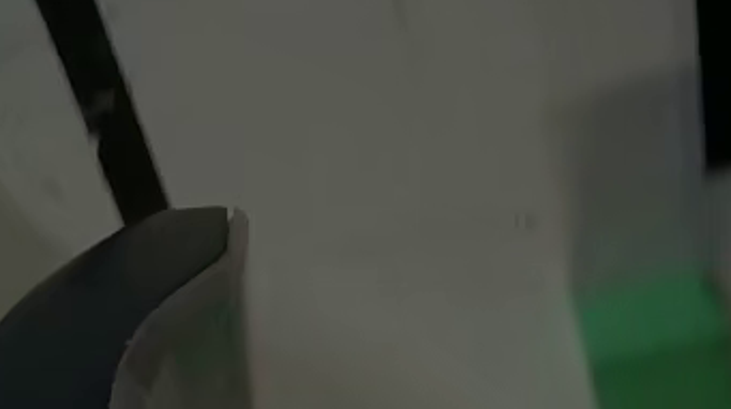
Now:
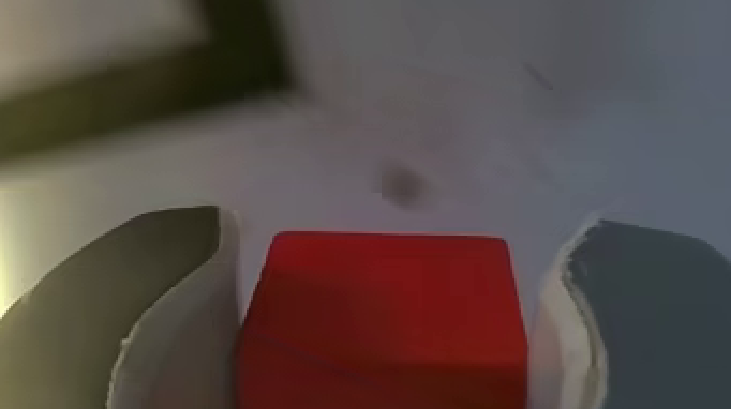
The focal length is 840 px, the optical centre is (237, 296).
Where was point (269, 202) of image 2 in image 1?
out of view
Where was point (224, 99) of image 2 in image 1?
out of view
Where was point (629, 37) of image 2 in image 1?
out of view
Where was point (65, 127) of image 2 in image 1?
out of view
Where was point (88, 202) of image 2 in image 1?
out of view
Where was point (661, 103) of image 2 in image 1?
out of view
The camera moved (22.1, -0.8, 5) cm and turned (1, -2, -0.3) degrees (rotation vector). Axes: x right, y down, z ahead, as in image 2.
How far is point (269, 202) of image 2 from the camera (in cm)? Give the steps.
In image 1: out of view, so can't triangulate
Estimated depth ≈ 17.9 cm
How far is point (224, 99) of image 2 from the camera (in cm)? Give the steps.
In image 1: out of view, so can't triangulate
Estimated depth ≈ 17.0 cm
